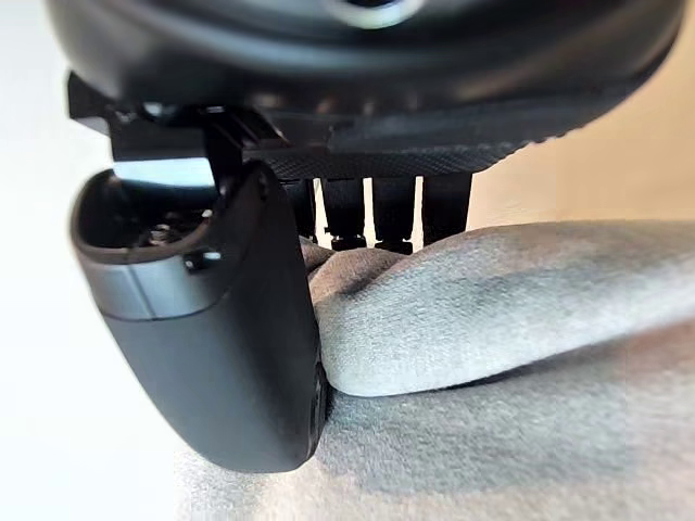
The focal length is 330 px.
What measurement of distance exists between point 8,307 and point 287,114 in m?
0.595

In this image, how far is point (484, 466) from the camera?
0.225 ft

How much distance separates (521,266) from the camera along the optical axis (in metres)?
0.071

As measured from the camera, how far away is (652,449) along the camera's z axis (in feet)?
0.188

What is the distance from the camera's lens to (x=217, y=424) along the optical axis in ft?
0.206

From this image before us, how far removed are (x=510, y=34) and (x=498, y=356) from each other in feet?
0.187

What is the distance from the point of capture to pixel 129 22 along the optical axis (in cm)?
4.0

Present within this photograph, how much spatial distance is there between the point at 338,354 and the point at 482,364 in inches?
1.28

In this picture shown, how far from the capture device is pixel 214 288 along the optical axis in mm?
48

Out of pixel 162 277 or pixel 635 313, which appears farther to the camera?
pixel 635 313

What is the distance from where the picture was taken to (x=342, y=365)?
7.9cm

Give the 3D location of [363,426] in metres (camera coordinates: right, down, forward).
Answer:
(0.002, 0.040, 0.080)

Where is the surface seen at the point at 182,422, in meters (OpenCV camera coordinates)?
(-0.033, 0.030, 0.062)

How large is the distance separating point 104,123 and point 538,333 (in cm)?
8.8

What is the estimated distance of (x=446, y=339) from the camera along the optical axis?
0.230 feet

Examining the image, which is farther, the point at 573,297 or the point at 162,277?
the point at 573,297

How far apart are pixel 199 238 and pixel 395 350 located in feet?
0.155

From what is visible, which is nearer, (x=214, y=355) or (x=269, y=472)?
(x=214, y=355)

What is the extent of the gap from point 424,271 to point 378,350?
2.1 cm

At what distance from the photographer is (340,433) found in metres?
0.082

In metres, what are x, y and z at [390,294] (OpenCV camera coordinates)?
(0.008, 0.007, 0.075)
